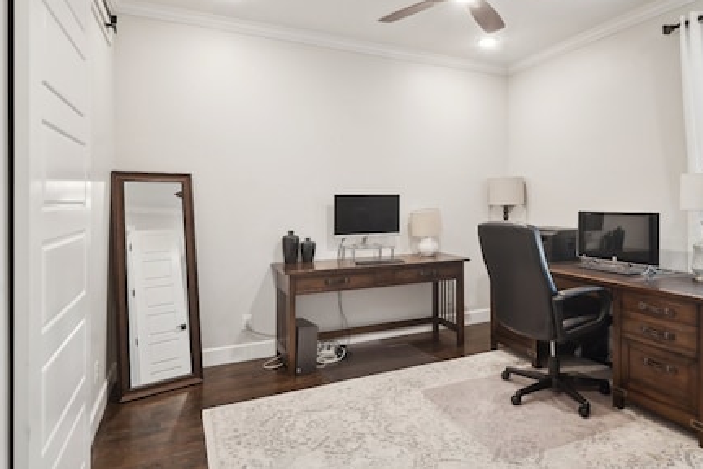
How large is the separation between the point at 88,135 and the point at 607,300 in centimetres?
292

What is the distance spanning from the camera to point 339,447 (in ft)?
8.04

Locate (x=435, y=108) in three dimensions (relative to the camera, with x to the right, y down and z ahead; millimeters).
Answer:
(851, -1259, 4398)

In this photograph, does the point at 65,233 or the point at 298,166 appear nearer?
the point at 65,233

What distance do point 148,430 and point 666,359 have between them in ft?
9.54

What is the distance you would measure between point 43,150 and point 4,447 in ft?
2.70

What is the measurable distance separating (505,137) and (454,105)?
2.31 feet

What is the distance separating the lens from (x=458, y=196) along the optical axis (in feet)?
14.9

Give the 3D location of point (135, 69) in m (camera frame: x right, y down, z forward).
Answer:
(-1.55, -1.22, 3.50)

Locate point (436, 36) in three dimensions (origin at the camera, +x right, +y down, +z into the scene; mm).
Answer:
(764, -1743, 3846)

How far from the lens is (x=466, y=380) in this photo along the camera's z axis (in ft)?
10.5

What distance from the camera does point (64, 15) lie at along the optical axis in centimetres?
176

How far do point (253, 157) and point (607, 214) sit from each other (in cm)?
282

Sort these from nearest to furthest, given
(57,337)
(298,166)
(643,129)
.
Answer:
(57,337) → (643,129) → (298,166)

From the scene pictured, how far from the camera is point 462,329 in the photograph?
3930 mm

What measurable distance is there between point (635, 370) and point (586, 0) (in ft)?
8.39

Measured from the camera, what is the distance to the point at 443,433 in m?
2.50

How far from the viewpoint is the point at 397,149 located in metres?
4.28

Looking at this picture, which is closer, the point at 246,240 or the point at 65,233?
the point at 65,233

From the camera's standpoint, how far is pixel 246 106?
150 inches

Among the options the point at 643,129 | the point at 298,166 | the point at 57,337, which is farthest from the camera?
the point at 298,166

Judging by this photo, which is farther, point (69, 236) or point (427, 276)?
point (427, 276)

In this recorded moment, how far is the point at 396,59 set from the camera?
13.8 feet
